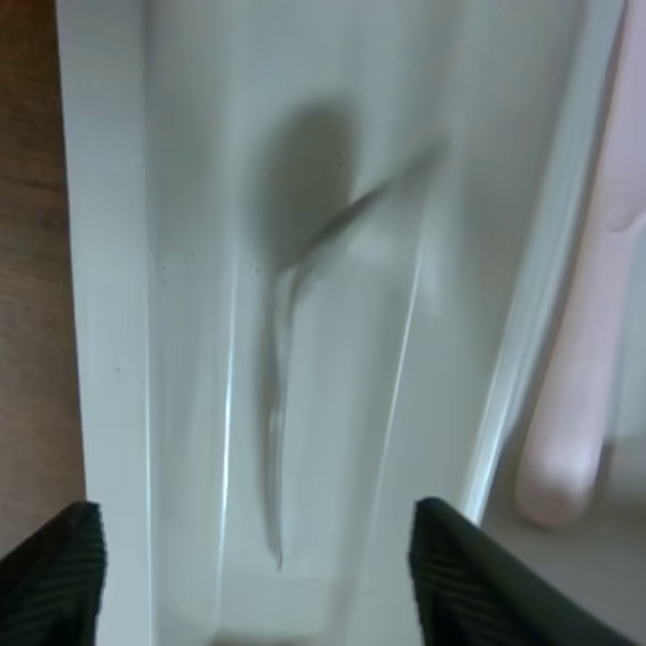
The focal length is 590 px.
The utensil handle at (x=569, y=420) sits 7 inches from the camera.
